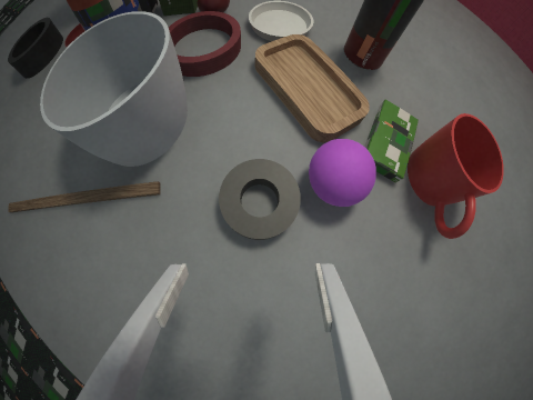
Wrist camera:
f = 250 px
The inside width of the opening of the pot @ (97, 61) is 0.113 m.
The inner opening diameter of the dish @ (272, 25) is 0.076 m.
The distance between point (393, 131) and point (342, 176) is 0.103 m.
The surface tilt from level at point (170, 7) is 90°.
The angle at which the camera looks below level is 78°.
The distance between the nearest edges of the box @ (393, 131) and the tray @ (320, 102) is 0.013 m.
